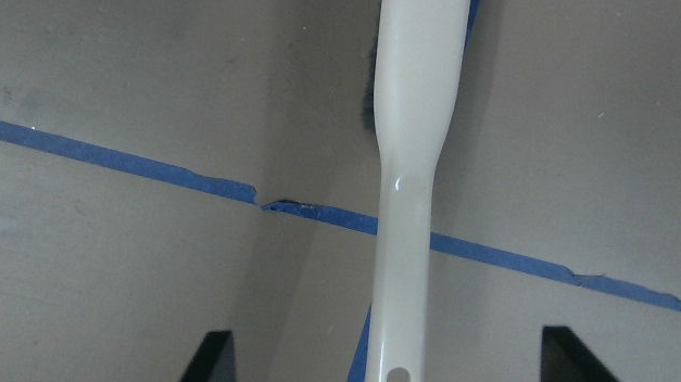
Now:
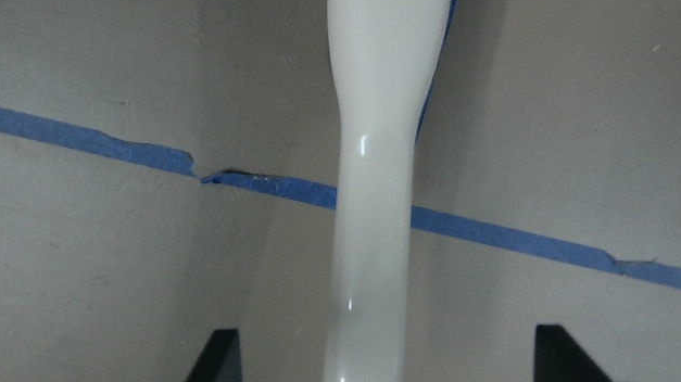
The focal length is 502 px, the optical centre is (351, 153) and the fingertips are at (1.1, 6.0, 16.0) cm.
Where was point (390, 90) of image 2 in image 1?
[417, 145]
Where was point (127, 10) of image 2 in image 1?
[214, 79]
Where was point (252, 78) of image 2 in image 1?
[304, 131]
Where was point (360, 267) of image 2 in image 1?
[392, 278]
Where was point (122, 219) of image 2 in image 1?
[197, 237]
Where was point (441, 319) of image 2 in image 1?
[441, 320]
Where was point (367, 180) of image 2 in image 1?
[399, 211]
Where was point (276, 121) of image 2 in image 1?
[320, 163]
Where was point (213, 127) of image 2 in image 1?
[273, 167]
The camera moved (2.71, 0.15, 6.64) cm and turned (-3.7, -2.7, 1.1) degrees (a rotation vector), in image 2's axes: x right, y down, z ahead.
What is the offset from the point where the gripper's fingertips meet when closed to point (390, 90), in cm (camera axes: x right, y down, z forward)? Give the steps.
Same point in image 1: (417, 145)
Lens distortion: small
With the camera's turn undone = (417, 145) rotated by (3.7, 2.7, -1.1) degrees = (441, 111)
Parallax in x = 441 - 390 = 51 px
Pixels from centre = 441 - 351 = 90 px
Depth = (focal length * move right - pixels from centre * move ahead) / parallax = (502 * 2.71 - 90 * 6.64) / 51 = (1360.42 - 597.6) / 51 = 762.82 / 51 = 15.0 cm
Right of the camera = (x - centre x) * depth / focal length = (390 - 351) * 15.0 / 502 = 1.2 cm
Down from the camera = (y - centre y) * depth / focal length = (90 - 153) * 15.0 / 502 = -1.9 cm
From the fingertips = (right, down, depth) - fingertips = (1.2, -1.9, 15.0) - (1.1, 6.0, 16.0) = (0.1, -7.9, -1.0) cm
Between the fingers? no
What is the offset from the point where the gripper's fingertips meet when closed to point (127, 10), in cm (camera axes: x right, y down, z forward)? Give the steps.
Same point in image 1: (214, 79)
Lens distortion: small
With the camera's turn undone = (214, 79) rotated by (3.7, 2.7, -1.1) degrees = (236, 49)
Parallax in x = 236 - 127 = 109 px
Pixels from centre = 236 - 351 = -115 px
Depth = (focal length * move right - pixels from centre * move ahead) / parallax = (502 * 2.71 - (-115) * 6.64) / 109 = (1360.42 - (-763.6)) / 109 = 2124.02 / 109 = 19.5 cm
Right of the camera = (x - centre x) * depth / focal length = (127 - 351) * 19.5 / 502 = -8.7 cm
Down from the camera = (y - centre y) * depth / focal length = (10 - 153) * 19.5 / 502 = -5.6 cm
From the fingertips = (right, down, depth) - fingertips = (-8.7, -5.6, 19.5) - (1.1, 6.0, 16.0) = (-9.8, -11.6, 3.5) cm
Between the fingers? no
